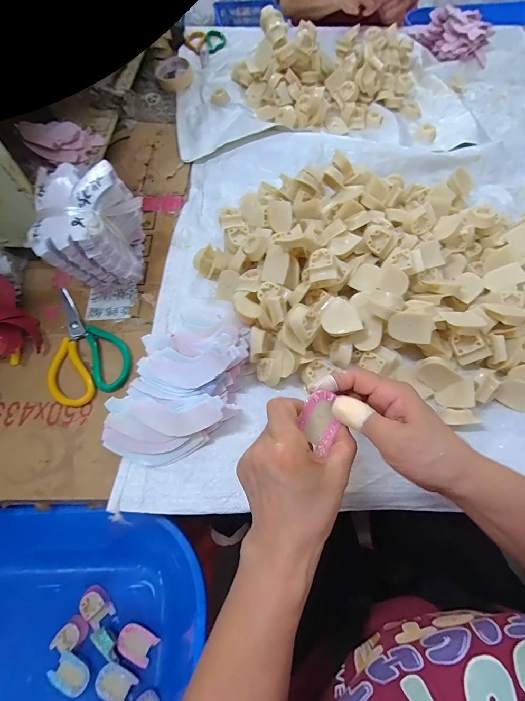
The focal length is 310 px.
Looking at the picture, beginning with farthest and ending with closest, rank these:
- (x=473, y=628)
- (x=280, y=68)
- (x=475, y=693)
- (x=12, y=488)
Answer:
(x=280, y=68), (x=12, y=488), (x=473, y=628), (x=475, y=693)

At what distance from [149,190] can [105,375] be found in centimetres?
37.0

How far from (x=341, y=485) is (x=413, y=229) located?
0.395 meters

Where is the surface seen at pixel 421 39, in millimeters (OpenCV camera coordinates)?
(406, -792, 795)

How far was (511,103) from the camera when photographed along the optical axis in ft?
2.295

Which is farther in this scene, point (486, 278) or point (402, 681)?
point (486, 278)

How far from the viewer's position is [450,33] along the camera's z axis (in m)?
0.724

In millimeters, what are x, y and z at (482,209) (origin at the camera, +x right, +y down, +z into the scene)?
(334, -214, 474)

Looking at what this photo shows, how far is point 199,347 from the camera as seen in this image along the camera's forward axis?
39.0cm

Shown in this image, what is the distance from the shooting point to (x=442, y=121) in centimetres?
66.1

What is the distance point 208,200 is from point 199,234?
3.37 inches

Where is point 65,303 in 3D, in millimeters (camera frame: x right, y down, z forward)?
(-301, -72, 477)

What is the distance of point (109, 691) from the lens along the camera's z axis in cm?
43.6

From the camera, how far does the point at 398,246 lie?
0.461 m

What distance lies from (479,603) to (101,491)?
0.430m

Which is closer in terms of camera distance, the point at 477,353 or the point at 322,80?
the point at 477,353

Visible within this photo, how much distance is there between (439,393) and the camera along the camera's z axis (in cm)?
39.3

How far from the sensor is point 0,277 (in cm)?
44.7

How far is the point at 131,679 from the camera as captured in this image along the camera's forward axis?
44.4 centimetres

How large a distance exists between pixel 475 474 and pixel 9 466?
1.563 ft

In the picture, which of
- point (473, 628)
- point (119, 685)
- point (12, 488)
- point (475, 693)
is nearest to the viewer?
point (475, 693)

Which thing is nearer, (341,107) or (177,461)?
(177,461)

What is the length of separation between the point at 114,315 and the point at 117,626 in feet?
1.567
